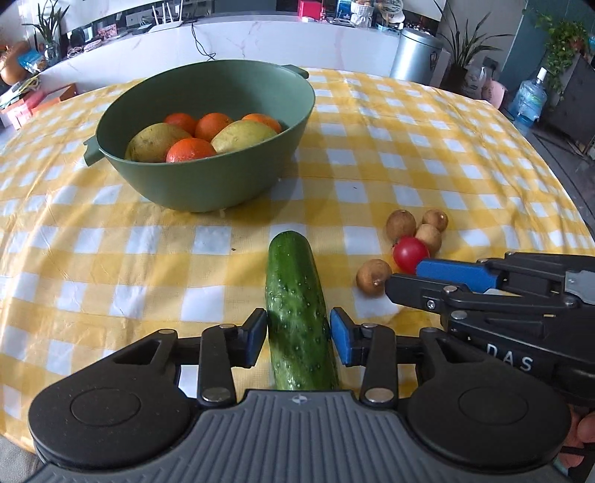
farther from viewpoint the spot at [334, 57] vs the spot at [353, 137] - The spot at [334, 57]
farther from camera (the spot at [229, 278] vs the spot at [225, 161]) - The spot at [229, 278]
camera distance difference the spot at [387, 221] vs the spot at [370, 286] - 3.7 cm
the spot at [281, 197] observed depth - 25.1 cm
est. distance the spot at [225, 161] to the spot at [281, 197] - 9.3 cm
